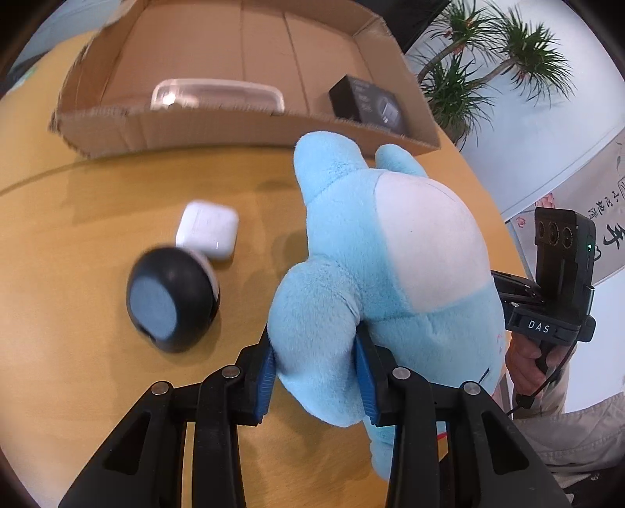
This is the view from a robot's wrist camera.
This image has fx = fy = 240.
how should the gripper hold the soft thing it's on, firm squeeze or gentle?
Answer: Gentle squeeze, it's soft
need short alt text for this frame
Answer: Gripper holding a blue plush toy over a table
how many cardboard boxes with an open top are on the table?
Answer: There is one open cardboard box.
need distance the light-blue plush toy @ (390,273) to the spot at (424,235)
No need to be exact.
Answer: 22 mm
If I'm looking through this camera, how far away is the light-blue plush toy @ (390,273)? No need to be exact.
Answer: 96 mm
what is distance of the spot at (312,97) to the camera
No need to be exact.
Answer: 272 mm
